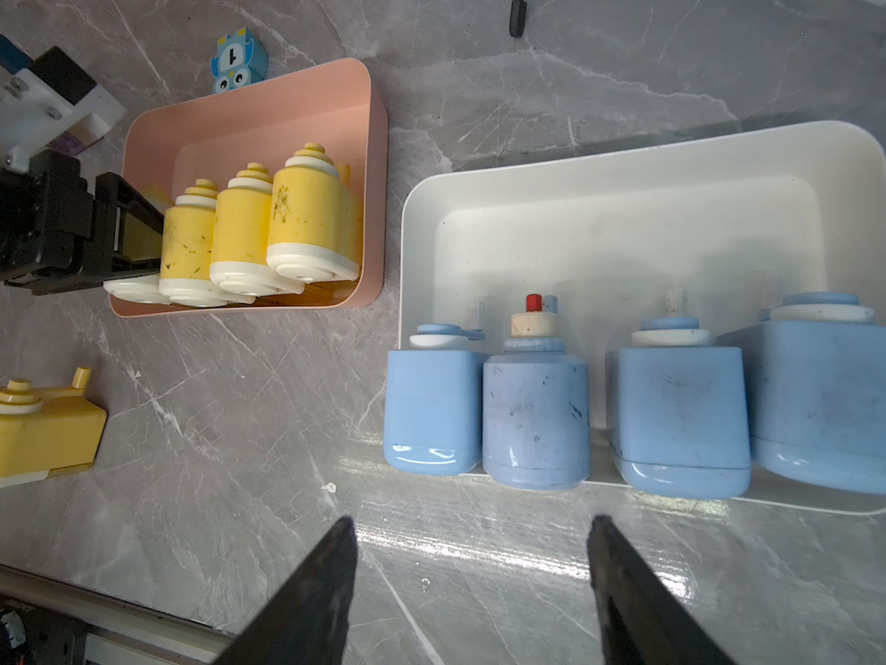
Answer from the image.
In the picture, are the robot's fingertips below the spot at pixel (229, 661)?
No.

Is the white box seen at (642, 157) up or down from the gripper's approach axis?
Up.

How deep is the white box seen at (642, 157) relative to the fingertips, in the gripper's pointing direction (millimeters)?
183mm.

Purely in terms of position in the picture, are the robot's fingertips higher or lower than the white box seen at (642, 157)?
Lower.

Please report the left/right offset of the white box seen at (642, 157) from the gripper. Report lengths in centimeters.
10.1cm right.

